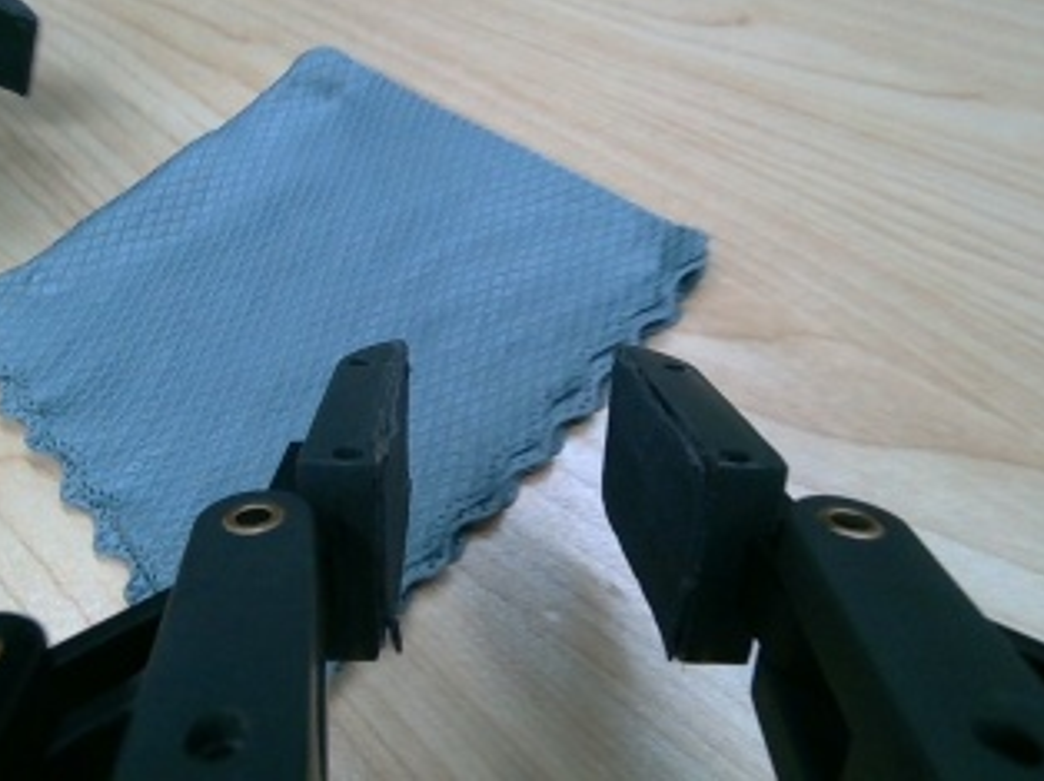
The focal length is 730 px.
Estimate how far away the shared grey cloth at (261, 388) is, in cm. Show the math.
Real span ~ 12.5 cm
Endpoints: (88, 510), (571, 173)
Apparent span = sqrt((571 - 88)**2 + (510 - 173)**2) = 589 px
Distance from the camera = focal length * real span / apparent span = 730 * 12.5 / 589 = 15.5 cm
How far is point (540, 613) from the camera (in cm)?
11.9
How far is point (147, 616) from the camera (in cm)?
6.8
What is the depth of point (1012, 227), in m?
0.159
